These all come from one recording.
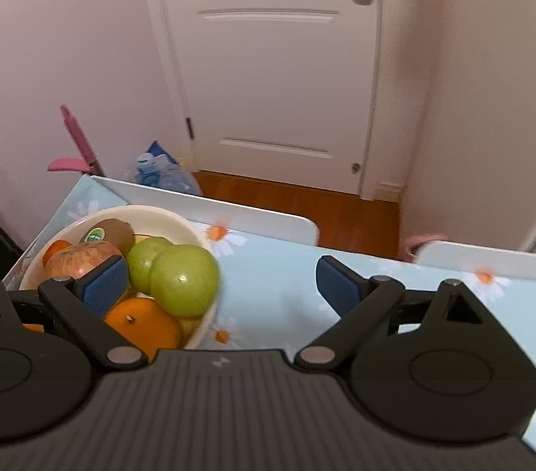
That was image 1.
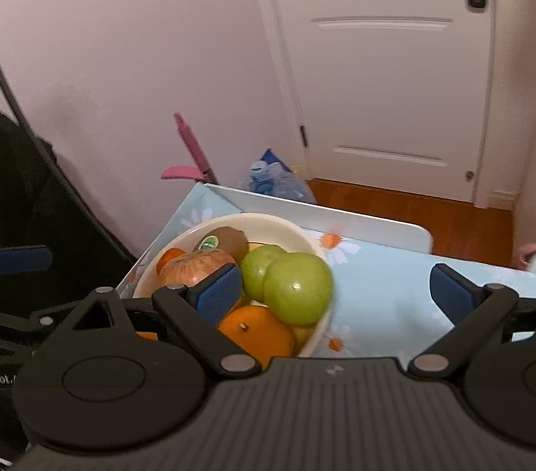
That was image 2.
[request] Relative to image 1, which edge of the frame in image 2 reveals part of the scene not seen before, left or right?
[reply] left
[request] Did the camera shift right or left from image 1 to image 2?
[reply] left
